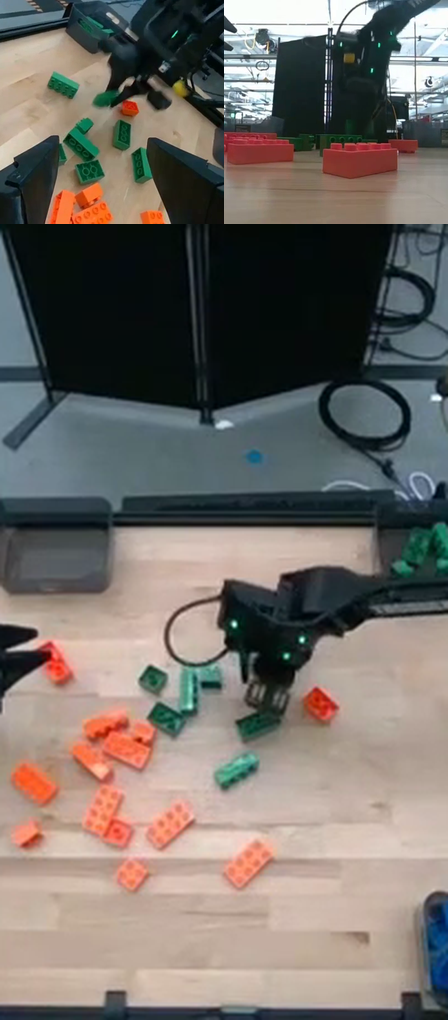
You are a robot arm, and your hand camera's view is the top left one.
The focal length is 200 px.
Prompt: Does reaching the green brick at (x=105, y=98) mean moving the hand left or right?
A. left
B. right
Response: B.

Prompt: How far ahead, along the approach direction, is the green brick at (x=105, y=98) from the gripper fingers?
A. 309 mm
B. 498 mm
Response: A.

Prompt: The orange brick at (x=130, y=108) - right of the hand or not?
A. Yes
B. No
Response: A.

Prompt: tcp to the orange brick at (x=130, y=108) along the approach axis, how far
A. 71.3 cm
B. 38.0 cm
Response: B.

